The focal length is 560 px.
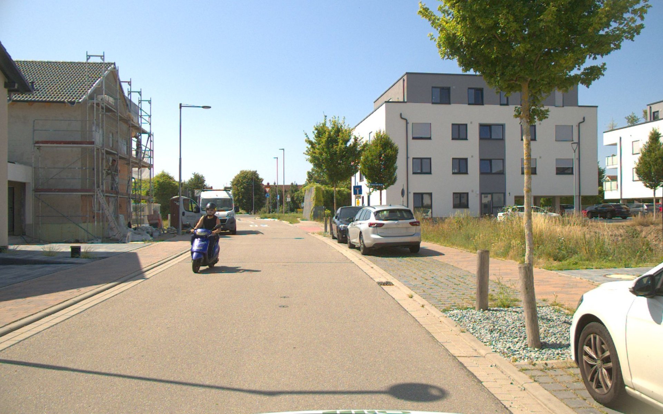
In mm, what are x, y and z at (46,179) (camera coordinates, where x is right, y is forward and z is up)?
(-13129, 25171, 1046)

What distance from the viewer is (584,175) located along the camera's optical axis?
4994cm

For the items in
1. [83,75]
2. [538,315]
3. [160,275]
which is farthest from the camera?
[83,75]

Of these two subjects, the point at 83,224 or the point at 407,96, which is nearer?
the point at 83,224

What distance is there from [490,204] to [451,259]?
34.8m

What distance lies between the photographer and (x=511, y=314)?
737cm

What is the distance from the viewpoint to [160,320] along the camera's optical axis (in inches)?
298

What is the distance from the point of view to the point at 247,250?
19771 millimetres

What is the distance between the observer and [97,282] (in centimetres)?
1089

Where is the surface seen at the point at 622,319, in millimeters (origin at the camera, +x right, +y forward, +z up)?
(2102, 4111, -816)

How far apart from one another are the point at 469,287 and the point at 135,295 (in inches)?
236

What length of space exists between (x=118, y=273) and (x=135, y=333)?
5.97m

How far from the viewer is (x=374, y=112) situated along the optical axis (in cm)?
5112

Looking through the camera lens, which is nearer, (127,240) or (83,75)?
(127,240)

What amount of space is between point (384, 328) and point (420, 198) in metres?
41.2

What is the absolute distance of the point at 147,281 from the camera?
1131 cm

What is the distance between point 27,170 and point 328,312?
2122 cm

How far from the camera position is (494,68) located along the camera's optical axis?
7442 millimetres

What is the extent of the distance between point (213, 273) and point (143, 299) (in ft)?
12.0

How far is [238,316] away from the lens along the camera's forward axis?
310 inches

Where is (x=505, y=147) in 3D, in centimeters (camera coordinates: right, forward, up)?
(1478, 4880, 470)

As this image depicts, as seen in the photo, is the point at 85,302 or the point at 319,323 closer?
the point at 319,323

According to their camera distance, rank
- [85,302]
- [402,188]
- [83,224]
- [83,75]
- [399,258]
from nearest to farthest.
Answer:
1. [85,302]
2. [399,258]
3. [83,224]
4. [83,75]
5. [402,188]
